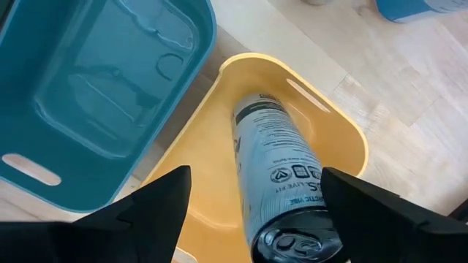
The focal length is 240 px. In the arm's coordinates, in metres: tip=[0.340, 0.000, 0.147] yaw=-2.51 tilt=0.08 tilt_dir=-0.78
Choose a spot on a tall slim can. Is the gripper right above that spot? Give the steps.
Tall slim can: pixel (281, 175)
Where the gripper would land: (252, 142)
Error right in the image ≈ 0.012 m
Error up in the image ≈ -0.005 m
Image right, in the arm's axes = (cos(yaw), sin(yaw)) = (cos(-2.51), sin(-2.51)) = (-0.807, -0.590)
Image up, in the arm's axes = (-sin(yaw), cos(yaw)) = (0.590, -0.807)
Move = error right * image right + error up * image up = 0.012 * (-0.807, -0.590) + (-0.005) * (0.590, -0.807) = (-0.013, -0.003) m
New position = tip + move = (0.340, 0.000) + (-0.013, -0.003) = (0.327, -0.003) m
Distance to move = sqrt((-0.013)^2 + (-0.003)^2) = 0.013 m
Lined up (within 0.02 m)? 0.013 < 0.02, so yes
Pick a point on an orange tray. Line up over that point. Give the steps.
Orange tray: pixel (344, 131)
Where the gripper would land: (252, 142)
Error right in the image ≈ 0.080 m
Error up in the image ≈ -0.006 m, after correcting for the viewing angle (in raw pixels, the point is above the landing spot)
Image right, in the arm's axes = (cos(yaw), sin(yaw)) = (cos(-2.51), sin(-2.51)) = (-0.807, -0.590)
Image up, in the arm's axes = (-sin(yaw), cos(yaw)) = (0.590, -0.807)
Move = error right * image right + error up * image up = 0.080 * (-0.807, -0.590) + (-0.006) * (0.590, -0.807) = (-0.068, -0.042) m
New position = tip + move = (0.340, 0.000) + (-0.068, -0.042) = (0.272, -0.042) m
Distance to move = sqrt((-0.068)^2 + (-0.042)^2) = 0.080 m
Lined up to begin with (within 0.02 m)? 0.080 >= 0.02, so no
